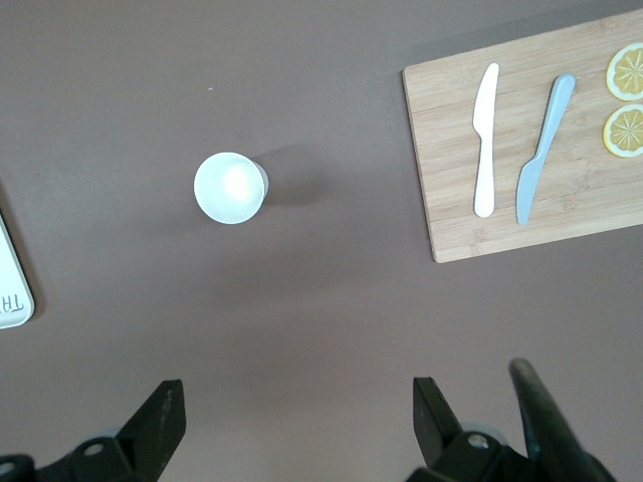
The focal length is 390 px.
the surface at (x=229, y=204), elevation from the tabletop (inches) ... 2.1
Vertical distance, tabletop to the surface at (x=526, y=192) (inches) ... 0.6
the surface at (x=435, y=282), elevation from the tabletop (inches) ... 0.0
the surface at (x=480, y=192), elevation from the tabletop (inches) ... 0.6
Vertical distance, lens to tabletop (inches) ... 19.2
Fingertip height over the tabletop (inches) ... 13.5
